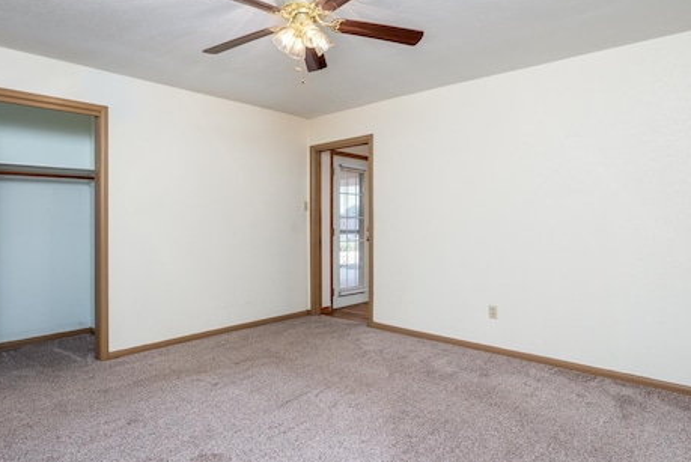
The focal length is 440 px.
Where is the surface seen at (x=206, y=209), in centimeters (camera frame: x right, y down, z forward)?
(-142, -22, 431)

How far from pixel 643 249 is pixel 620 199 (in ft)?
1.25

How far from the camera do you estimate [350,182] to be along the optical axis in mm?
6230

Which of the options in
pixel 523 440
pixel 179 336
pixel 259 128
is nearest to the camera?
pixel 523 440

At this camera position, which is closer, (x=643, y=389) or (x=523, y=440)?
(x=523, y=440)

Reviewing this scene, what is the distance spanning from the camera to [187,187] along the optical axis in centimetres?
414

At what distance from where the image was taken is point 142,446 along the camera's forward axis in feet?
7.27

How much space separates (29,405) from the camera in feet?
8.62

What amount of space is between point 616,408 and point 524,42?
250 centimetres

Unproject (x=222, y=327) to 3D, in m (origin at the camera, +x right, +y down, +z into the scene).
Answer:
(-1.30, 1.00, 4.46)

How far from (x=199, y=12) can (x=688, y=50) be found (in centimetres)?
321

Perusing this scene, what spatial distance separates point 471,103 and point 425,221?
1.18 m

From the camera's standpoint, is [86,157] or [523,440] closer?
[523,440]

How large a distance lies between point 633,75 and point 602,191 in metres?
0.84

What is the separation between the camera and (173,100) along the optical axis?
13.1 feet

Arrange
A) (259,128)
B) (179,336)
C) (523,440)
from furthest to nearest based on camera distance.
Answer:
(259,128)
(179,336)
(523,440)

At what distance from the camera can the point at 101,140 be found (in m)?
3.48

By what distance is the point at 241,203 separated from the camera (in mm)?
4653

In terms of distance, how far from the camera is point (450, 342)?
4.24 metres

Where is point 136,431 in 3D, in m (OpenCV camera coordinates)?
(-1.18, 1.13, 2.37)

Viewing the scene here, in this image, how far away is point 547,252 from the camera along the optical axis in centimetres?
374

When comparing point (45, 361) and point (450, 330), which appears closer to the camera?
point (45, 361)

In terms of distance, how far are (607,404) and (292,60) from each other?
10.5 ft
